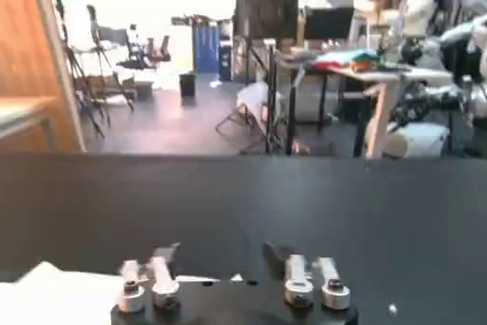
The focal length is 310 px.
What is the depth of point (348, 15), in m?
3.698
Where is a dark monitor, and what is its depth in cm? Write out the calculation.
Position in the image: (329, 22)
Edge pixels: (305, 23), (350, 23)
Span in pixels = 350 - 305 = 45 px
True span ≈ 53.7 cm
Distance from the camera = focal length · true span / span in pixels = 310 · 53.7 / 45 = 369.9 cm
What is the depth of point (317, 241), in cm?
32.0
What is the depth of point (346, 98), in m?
3.854
